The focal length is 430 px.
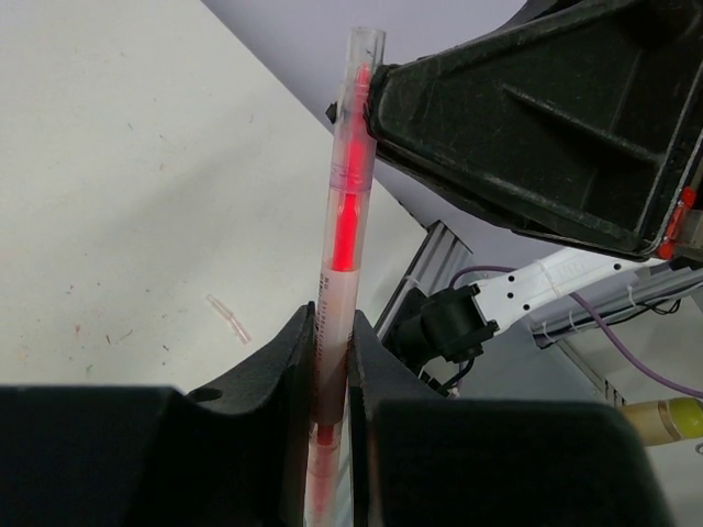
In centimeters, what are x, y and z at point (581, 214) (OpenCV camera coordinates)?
(5.8, -1.3, 10.8)

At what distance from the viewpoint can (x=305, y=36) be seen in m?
0.706

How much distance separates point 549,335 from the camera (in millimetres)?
811

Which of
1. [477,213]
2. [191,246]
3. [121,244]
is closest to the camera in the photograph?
[477,213]

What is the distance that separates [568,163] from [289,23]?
2.352 feet

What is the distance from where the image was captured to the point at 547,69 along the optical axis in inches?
4.06

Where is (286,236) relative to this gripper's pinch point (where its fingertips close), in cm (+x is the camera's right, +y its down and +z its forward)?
(-8.0, -5.8, 43.4)

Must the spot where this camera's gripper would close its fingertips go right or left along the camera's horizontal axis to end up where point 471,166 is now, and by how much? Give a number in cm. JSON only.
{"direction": "right", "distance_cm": 3.4}

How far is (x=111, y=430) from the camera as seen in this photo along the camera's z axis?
3.3 centimetres

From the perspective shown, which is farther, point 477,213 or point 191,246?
point 191,246

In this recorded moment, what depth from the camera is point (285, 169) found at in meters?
0.638

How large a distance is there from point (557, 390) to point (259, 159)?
26.44 inches

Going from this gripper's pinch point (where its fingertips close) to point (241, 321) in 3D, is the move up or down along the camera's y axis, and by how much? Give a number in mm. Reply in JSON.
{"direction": "down", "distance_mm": 45}

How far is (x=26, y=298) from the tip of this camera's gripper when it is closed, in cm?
36.2

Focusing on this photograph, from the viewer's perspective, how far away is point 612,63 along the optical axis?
0.112 metres

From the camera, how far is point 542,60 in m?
0.102

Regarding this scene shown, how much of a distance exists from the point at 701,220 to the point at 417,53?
0.619 metres

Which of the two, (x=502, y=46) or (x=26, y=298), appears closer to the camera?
(x=502, y=46)

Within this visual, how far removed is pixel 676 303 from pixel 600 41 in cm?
74.7

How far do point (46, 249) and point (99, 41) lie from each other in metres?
0.309

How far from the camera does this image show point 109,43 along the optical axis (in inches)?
21.76

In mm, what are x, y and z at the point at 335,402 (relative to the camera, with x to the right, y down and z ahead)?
(-4, 38, 119)

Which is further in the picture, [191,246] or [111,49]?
[111,49]

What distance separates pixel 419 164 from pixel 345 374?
60 mm

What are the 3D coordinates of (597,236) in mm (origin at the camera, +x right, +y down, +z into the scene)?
(65, -8, 112)

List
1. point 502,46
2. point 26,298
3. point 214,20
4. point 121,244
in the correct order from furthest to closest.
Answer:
point 214,20, point 121,244, point 26,298, point 502,46

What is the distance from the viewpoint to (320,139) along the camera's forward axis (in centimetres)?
71.7
